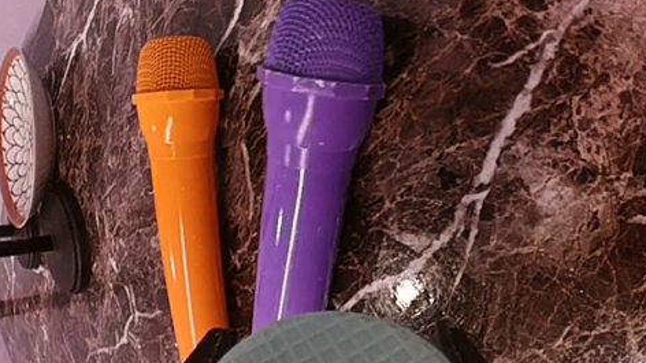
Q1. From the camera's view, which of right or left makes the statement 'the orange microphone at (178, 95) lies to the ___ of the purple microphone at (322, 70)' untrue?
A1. Right

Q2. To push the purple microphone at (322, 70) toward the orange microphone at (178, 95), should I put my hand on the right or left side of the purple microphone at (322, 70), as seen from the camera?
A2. Right

